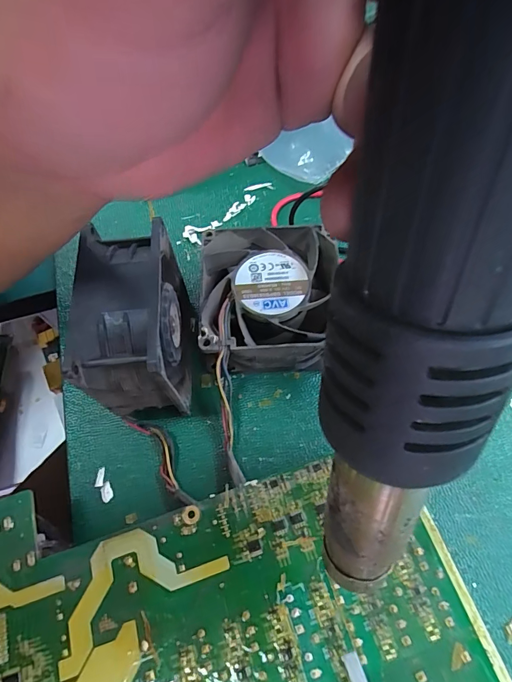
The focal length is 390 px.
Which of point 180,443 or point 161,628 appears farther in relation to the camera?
point 180,443

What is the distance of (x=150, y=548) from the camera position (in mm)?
170

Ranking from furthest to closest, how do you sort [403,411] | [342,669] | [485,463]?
[485,463]
[342,669]
[403,411]

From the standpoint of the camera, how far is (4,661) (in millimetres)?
154

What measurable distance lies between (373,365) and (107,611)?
0.537 ft

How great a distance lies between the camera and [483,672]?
0.484ft

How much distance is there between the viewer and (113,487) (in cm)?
21.3

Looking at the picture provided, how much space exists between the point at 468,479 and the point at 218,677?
0.151 m

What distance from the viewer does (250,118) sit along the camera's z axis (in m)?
0.088

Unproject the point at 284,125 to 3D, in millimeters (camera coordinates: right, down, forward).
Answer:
(8, -58, 106)

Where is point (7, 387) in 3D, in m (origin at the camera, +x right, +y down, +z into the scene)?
(-0.502, 0.095, 0.792)

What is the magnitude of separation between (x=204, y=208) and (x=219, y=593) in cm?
24.7

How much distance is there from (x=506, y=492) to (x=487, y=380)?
0.618ft

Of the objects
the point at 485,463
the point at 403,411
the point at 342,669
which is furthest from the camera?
the point at 485,463

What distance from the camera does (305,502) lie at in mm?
175

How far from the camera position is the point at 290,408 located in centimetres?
22.8

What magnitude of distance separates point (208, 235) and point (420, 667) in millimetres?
225

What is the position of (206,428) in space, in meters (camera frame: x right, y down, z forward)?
(-0.029, 0.050, 0.224)

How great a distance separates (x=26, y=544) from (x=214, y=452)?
0.094 metres

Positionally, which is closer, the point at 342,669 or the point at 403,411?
the point at 403,411

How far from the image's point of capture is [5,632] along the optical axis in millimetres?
158

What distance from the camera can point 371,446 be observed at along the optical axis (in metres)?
0.076
